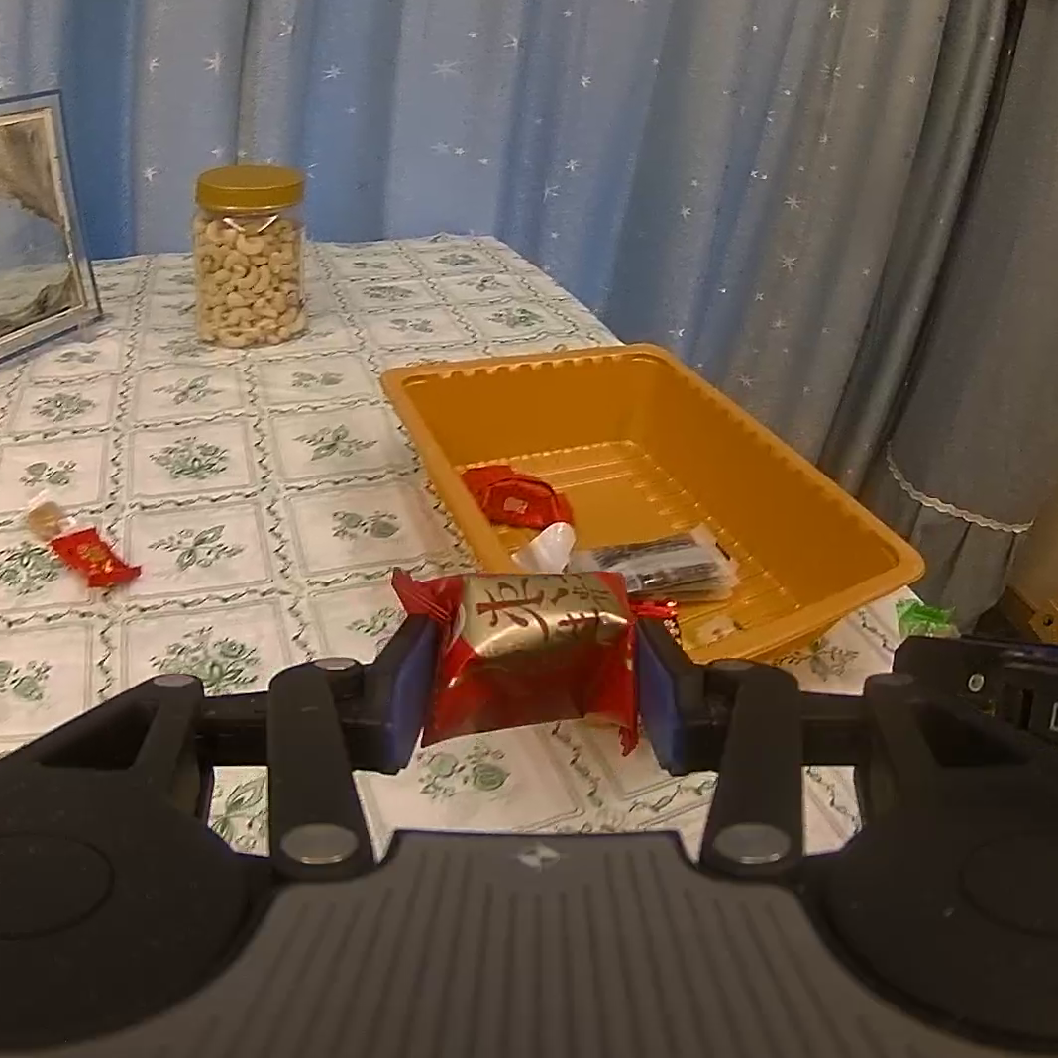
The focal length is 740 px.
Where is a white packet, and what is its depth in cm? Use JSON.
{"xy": [547, 547], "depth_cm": 38.4}
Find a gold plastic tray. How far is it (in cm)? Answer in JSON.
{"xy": [738, 486], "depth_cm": 45.4}
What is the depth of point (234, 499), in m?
0.42
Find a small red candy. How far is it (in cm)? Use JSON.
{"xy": [85, 555], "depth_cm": 33.6}
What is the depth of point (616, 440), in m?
0.54
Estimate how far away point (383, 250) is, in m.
0.83
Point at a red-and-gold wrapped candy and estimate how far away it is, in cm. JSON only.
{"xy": [532, 654], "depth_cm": 13.7}
